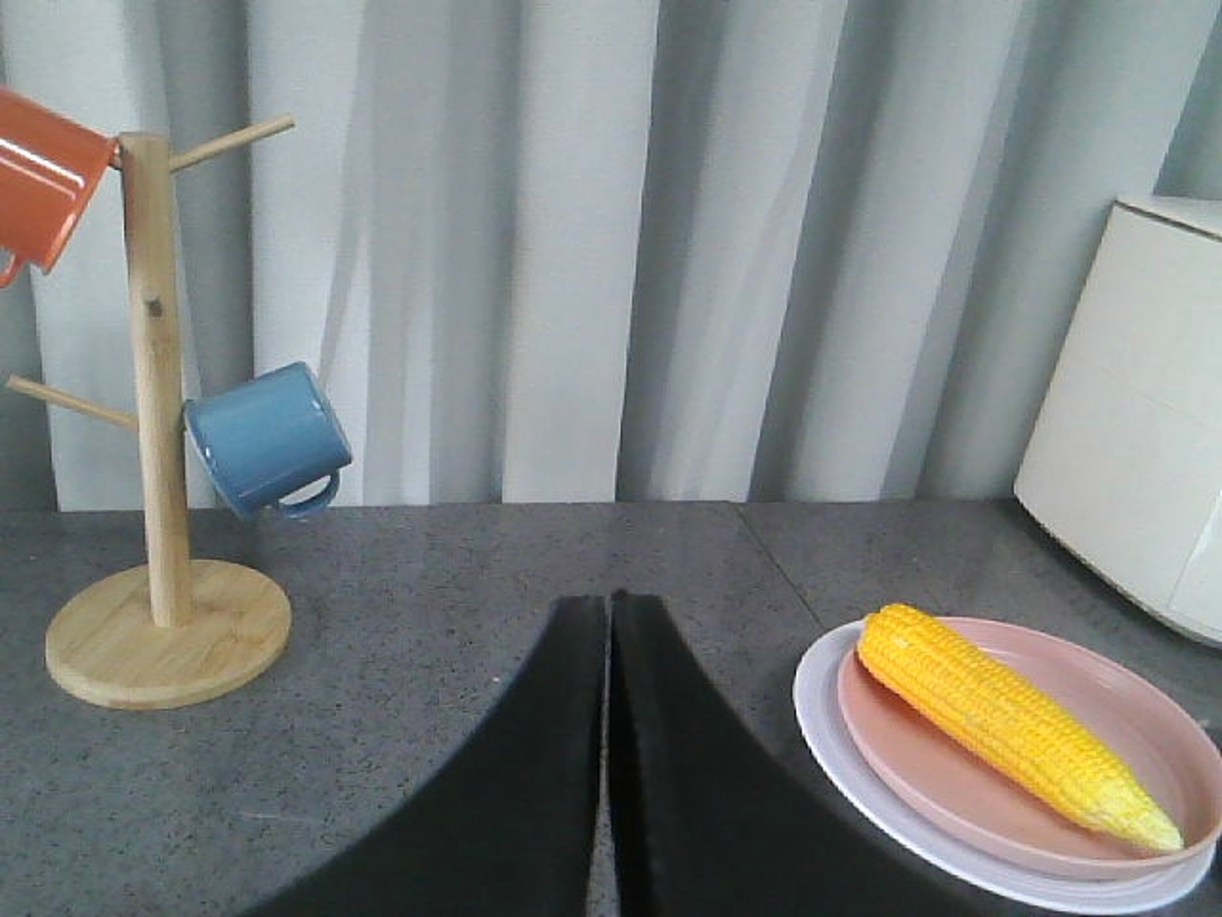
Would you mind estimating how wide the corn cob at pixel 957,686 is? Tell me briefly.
47 millimeters or so.

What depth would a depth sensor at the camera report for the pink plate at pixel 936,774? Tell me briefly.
About 509 millimeters from the camera.

